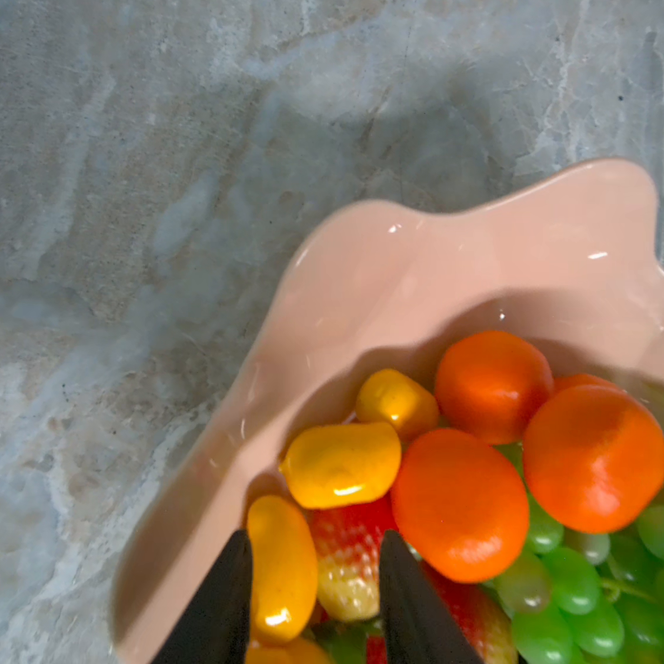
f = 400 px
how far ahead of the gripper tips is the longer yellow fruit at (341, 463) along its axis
approx. 3.2 centimetres
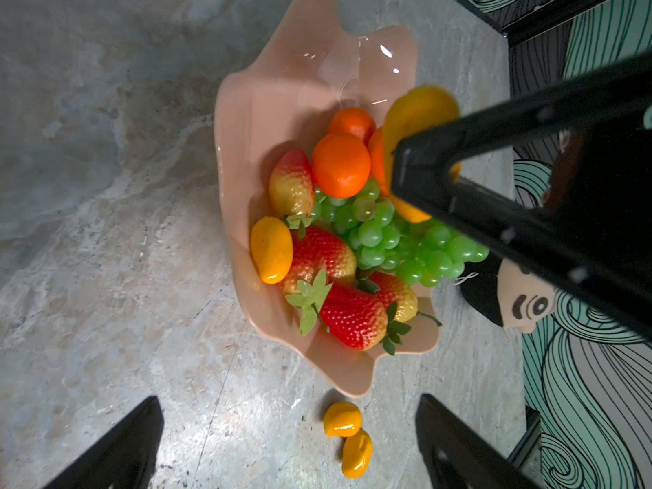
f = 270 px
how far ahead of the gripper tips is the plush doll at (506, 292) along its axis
approx. 21.6 centimetres
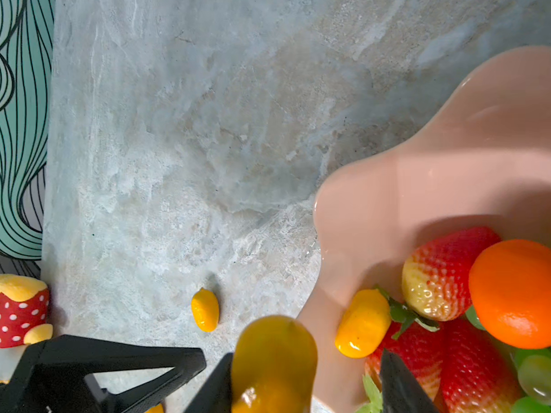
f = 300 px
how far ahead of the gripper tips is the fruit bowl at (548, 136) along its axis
approx. 7.4 centimetres
